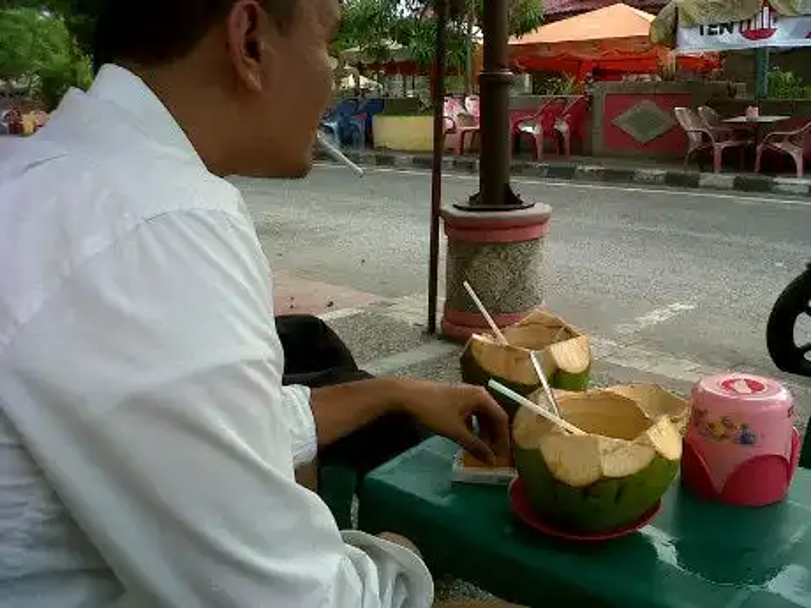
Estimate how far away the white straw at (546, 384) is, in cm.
139.2
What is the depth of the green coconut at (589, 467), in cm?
118.3
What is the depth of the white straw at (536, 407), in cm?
124.2
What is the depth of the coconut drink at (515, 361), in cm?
153.6
